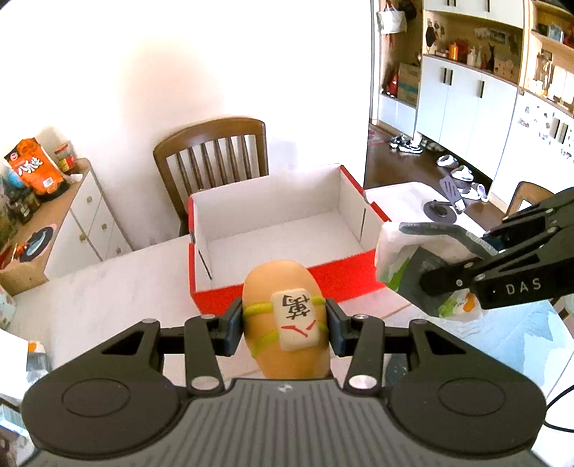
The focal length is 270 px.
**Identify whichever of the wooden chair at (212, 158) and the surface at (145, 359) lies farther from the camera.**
wooden chair at (212, 158)

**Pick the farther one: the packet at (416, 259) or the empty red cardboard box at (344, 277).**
empty red cardboard box

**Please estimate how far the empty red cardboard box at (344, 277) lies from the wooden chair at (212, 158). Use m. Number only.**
0.907

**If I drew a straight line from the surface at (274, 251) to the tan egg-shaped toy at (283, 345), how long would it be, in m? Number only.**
0.370

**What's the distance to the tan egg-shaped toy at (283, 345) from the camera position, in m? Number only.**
0.107

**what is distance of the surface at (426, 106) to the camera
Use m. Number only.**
2.044

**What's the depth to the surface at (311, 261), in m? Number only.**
0.454

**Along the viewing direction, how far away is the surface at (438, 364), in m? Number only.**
0.061

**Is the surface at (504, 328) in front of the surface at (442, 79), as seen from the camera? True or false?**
true

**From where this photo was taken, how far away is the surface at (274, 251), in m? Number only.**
0.476

